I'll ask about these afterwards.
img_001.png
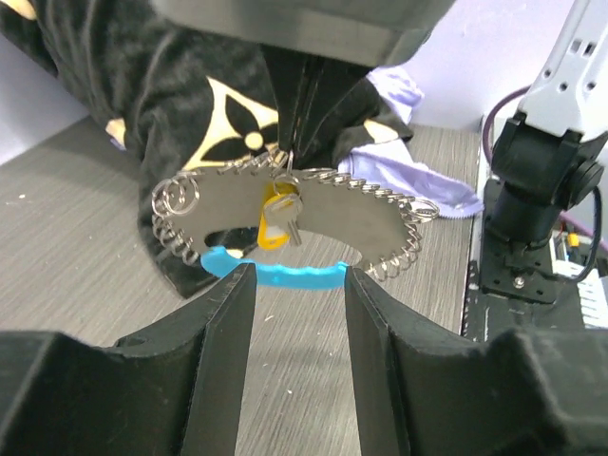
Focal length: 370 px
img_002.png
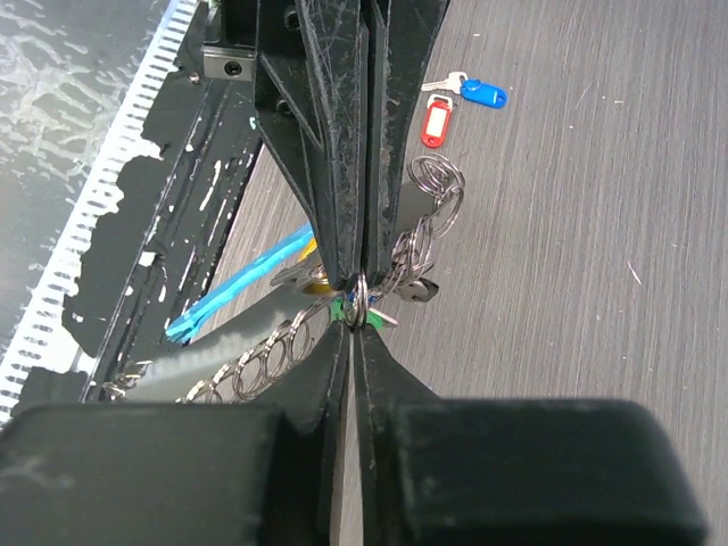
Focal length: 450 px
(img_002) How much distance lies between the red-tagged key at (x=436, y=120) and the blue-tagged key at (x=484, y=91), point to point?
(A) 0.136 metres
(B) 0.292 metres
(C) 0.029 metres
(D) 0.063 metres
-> D
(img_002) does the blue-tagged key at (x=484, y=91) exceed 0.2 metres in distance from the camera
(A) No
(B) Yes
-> B
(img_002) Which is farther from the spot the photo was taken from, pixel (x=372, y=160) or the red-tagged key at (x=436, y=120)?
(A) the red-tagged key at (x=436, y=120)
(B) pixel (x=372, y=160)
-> A
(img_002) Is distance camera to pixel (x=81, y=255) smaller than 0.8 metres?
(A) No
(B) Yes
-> B
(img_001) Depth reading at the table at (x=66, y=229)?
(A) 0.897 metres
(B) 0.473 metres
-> B
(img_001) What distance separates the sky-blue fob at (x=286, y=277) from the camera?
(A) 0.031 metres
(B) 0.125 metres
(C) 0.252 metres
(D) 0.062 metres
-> C
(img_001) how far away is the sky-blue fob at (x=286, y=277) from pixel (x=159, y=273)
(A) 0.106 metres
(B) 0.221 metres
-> B
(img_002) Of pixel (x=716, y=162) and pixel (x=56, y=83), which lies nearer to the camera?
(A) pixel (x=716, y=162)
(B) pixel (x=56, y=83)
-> B
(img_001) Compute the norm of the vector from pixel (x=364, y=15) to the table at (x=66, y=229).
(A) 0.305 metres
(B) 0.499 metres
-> B
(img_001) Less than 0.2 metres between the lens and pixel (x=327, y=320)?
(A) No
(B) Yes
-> A
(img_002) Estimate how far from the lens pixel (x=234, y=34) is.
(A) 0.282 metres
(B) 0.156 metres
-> B
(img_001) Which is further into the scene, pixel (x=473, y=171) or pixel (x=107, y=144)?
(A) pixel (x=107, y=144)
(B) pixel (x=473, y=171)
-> A
